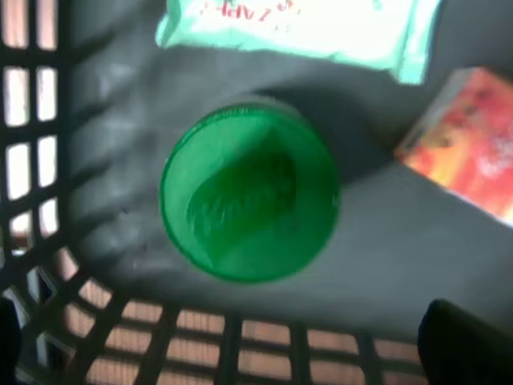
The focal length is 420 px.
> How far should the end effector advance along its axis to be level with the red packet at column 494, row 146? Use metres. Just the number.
0.104
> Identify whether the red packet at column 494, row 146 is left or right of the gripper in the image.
right
